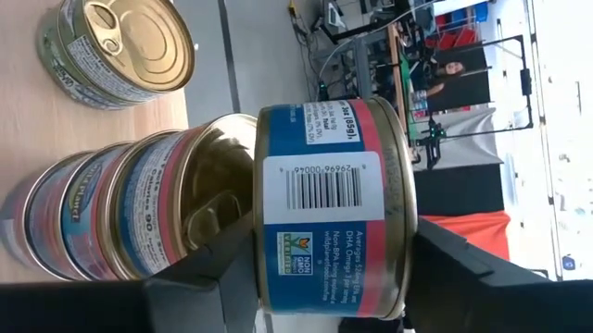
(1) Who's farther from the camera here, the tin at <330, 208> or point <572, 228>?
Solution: My answer is point <572, 228>.
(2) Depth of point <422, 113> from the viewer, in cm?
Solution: Maybe 293 cm.
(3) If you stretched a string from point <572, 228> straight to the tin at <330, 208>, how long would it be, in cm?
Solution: They're about 499 cm apart.
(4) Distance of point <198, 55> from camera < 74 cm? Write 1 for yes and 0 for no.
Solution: 0
